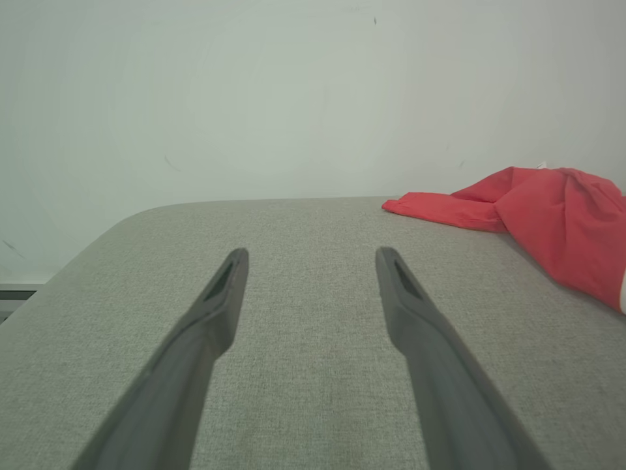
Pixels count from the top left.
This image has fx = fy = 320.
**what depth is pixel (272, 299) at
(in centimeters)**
That's 28.1 centimeters.

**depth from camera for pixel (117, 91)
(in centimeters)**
Pixel (117, 91) sits about 58.6 centimeters away.

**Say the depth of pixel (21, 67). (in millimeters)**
Maybe 568 millimeters.

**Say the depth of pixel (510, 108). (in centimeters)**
About 58.8 centimeters.

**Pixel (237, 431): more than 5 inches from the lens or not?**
Yes.

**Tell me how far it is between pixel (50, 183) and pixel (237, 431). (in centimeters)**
Approximately 73.8 centimeters.

